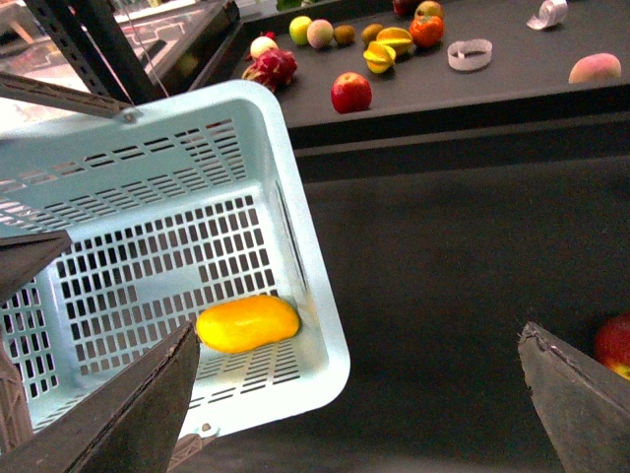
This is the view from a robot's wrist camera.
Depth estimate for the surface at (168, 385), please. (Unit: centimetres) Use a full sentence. The distance from the camera to the surface at (168, 385) is 8.4 cm.
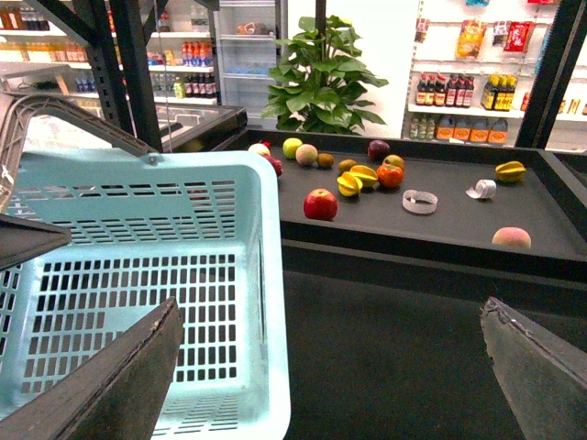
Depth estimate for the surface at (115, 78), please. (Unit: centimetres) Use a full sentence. The distance from the camera to the surface at (115, 78) is 76.4 cm.
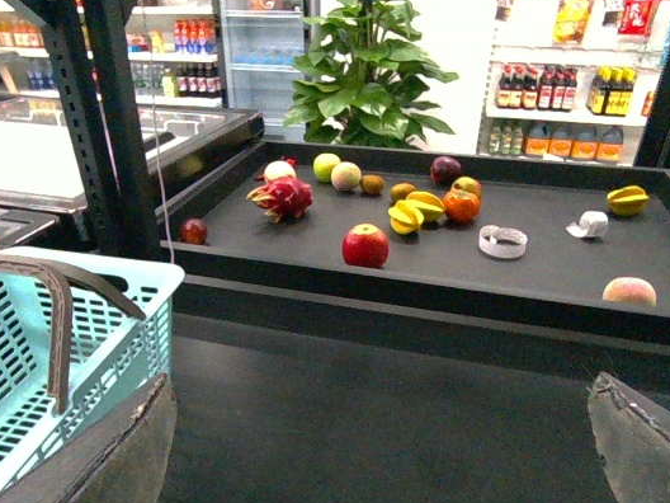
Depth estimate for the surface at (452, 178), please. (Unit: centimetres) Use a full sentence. The distance from the camera to the surface at (452, 178) is 137.2 cm.
